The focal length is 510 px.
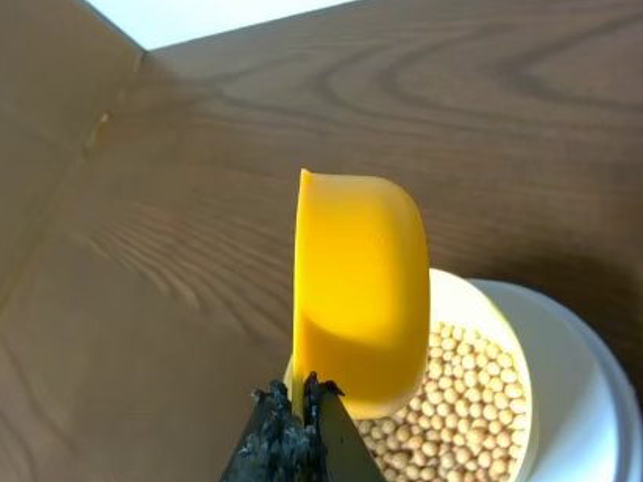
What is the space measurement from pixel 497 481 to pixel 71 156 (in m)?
0.829

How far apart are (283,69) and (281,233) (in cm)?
21.8

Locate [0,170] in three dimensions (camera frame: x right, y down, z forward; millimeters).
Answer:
(-505, -111, 759)

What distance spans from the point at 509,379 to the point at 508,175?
14.8 cm

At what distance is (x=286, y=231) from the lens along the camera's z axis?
0.433 metres

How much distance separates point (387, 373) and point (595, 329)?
190 mm

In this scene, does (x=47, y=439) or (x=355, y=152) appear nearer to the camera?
(x=355, y=152)

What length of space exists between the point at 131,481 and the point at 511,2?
489 mm

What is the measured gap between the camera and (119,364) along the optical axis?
50.0cm

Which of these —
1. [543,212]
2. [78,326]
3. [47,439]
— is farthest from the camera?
[78,326]

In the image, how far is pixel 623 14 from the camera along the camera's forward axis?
0.328 m

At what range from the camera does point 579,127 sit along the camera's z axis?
312 mm

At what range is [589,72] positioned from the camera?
0.324 metres

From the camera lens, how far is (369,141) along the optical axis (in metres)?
0.419

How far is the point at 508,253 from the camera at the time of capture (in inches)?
11.95

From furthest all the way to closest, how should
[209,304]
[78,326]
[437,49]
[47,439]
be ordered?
[78,326] → [47,439] → [209,304] → [437,49]

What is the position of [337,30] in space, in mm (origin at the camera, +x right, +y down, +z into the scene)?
(16, -216, 524)

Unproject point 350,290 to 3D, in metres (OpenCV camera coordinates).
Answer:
(0.006, 0.011, 0.110)

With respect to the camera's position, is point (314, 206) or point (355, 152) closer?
point (314, 206)

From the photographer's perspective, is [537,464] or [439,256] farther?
[439,256]

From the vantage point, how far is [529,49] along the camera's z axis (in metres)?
0.361

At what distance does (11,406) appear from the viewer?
611 millimetres

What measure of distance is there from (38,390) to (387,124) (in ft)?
1.683
